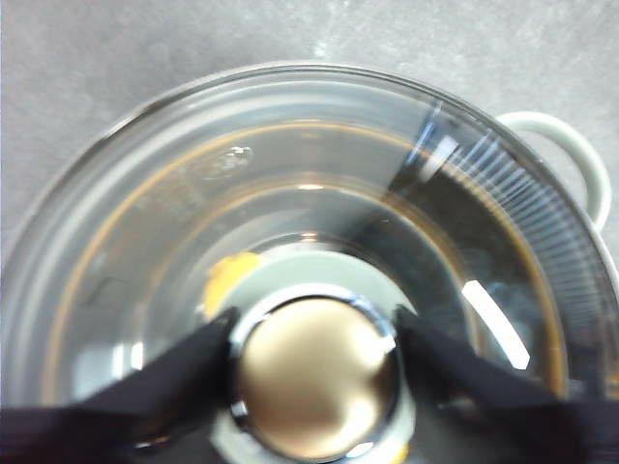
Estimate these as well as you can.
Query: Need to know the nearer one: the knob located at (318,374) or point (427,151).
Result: the knob located at (318,374)
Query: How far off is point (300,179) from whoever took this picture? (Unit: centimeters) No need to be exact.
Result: 19 centimeters
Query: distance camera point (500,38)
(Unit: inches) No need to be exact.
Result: 12 inches
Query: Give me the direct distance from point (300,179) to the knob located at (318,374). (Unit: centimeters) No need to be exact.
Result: 11 centimeters
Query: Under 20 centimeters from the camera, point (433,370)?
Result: yes
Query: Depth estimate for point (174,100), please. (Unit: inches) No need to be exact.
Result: 6 inches
